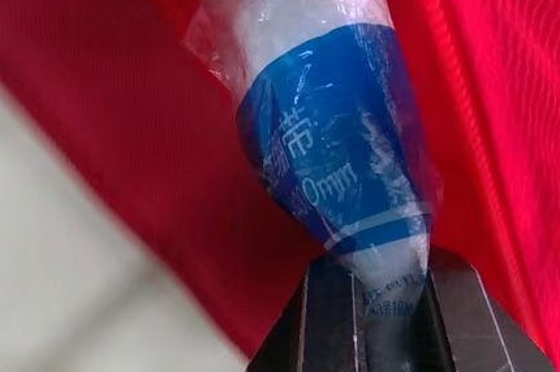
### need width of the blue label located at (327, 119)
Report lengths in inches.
1.0 in

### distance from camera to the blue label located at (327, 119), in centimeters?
7.3 cm

